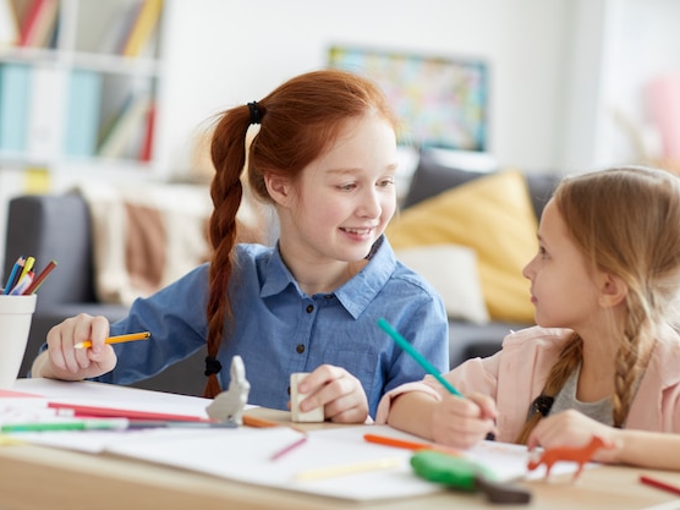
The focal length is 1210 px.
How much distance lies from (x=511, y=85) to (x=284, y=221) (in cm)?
351

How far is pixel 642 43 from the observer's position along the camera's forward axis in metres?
5.08

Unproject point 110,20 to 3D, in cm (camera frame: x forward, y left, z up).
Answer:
(429, 81, 83)

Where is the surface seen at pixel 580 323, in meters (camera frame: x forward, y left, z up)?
(1.21, -0.24, -0.07)

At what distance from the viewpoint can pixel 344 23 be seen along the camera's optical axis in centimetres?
473

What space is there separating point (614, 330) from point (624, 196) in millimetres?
138

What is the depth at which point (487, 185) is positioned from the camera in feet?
11.2

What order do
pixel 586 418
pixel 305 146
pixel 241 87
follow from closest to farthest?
pixel 586 418
pixel 305 146
pixel 241 87

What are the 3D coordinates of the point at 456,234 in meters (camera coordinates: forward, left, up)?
(3.32, -0.32, 0.06)

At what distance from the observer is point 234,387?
1040 mm

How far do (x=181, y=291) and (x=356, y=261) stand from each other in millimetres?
244

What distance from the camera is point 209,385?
1561 millimetres

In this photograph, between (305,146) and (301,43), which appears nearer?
(305,146)

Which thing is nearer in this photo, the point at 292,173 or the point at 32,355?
the point at 292,173

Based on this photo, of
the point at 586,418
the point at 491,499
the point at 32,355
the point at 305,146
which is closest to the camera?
the point at 491,499

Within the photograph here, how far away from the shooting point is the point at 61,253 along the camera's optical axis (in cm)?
303

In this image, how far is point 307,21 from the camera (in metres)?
4.64

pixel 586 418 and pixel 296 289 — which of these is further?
pixel 296 289

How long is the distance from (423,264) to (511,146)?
197 cm

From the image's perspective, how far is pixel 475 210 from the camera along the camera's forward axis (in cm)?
334

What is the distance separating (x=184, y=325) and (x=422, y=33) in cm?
344

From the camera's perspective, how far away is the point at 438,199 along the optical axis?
3.42 meters

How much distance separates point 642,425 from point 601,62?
3934 mm
